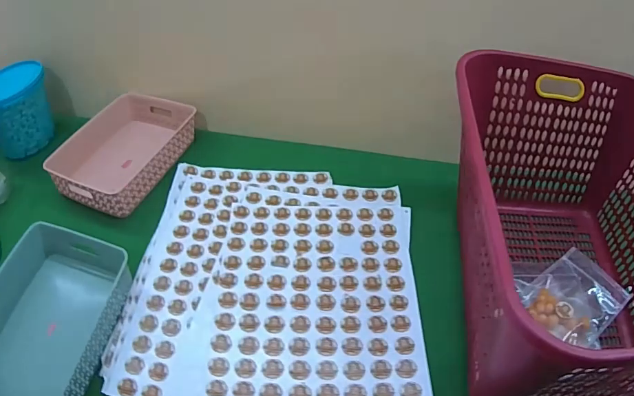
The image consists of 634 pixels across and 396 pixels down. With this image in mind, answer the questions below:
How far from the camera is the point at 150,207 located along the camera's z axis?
779 mm

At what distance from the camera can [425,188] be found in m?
0.830

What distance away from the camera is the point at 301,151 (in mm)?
917

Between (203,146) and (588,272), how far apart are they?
0.849 meters

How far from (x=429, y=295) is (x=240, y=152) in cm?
50.5

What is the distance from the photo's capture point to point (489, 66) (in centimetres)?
64.1

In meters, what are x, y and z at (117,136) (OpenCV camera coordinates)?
(-0.453, -0.133, 0.876)

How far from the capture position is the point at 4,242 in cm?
69.9

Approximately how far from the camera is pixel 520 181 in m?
0.784

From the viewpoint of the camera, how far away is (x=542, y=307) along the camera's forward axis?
0.600m

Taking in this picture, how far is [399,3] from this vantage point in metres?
0.666

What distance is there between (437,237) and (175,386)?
1.672 feet

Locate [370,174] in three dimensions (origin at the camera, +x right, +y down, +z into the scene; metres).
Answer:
(0.109, -0.047, 0.861)

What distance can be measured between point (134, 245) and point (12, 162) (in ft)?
1.753

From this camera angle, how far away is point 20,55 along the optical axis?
1.156 metres

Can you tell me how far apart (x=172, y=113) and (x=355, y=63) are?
18.29 inches

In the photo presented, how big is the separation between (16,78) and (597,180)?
53.14 inches

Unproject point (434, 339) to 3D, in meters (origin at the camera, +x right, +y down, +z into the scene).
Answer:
(0.178, 0.220, 0.609)
